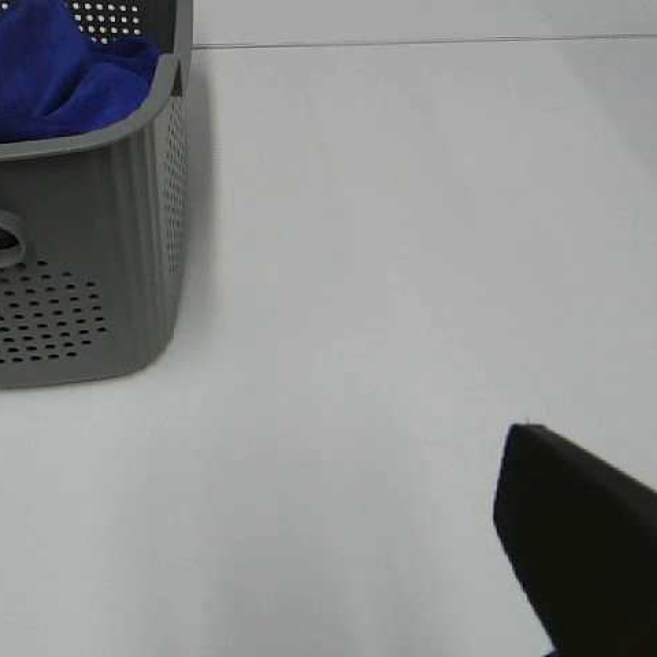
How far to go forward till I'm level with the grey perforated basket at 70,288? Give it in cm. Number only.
23.2
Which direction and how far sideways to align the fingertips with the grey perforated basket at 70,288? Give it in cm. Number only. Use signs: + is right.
-8.1
